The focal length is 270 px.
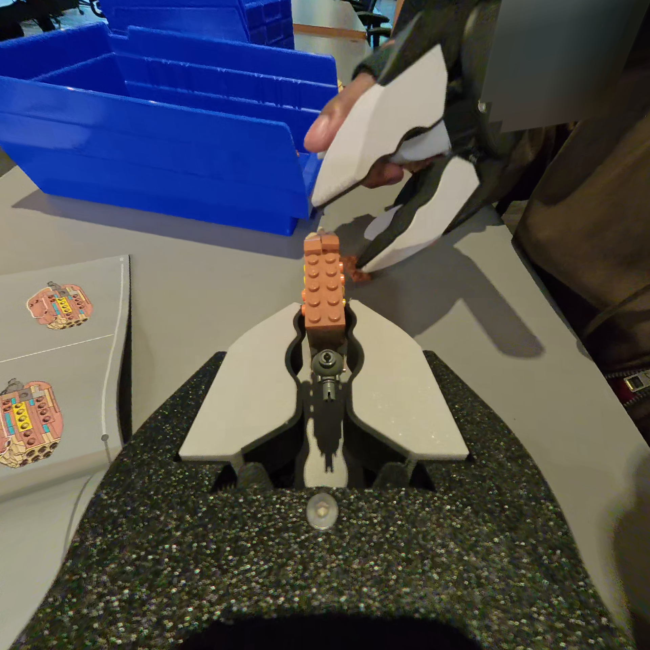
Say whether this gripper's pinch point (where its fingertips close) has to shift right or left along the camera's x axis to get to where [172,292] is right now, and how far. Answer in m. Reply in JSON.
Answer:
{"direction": "left", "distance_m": 0.125}

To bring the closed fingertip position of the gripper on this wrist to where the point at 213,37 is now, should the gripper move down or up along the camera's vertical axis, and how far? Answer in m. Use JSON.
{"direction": "up", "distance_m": 0.496}

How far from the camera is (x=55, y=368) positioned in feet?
0.549

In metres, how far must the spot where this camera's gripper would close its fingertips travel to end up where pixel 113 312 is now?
0.167

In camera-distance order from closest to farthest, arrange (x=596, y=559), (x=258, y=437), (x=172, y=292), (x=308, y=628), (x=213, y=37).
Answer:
(x=308, y=628) < (x=258, y=437) < (x=596, y=559) < (x=172, y=292) < (x=213, y=37)

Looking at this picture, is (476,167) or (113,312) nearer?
(476,167)

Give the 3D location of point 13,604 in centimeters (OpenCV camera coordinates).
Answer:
(-10.8, 9.7, 9.5)

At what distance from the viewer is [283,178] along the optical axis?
0.222 meters

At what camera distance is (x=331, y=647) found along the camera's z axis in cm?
3.6

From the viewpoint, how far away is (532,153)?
10.32 inches

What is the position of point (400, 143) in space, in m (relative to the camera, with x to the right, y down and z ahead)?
(0.036, -0.086, 0.130)

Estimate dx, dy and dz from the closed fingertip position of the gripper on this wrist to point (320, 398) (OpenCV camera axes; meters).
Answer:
(-0.002, 0.058, 0.037)

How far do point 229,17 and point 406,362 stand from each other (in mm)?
663

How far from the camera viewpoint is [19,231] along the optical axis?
0.252m

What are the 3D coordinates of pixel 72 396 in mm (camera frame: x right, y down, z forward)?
(-142, 40, 153)

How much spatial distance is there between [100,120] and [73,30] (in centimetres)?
20.0

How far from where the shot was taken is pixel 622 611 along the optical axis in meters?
0.131

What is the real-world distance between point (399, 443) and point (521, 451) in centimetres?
2.8

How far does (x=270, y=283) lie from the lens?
239mm

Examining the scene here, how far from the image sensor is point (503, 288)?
258mm

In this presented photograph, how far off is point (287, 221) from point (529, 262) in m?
0.252

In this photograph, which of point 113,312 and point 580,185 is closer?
point 113,312

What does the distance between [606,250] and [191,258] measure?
1.118 ft

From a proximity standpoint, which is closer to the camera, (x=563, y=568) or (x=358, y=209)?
(x=563, y=568)

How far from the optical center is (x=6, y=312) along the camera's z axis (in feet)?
0.648

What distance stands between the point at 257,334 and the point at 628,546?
0.740ft

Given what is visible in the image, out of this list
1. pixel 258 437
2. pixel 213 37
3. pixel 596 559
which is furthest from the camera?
pixel 213 37
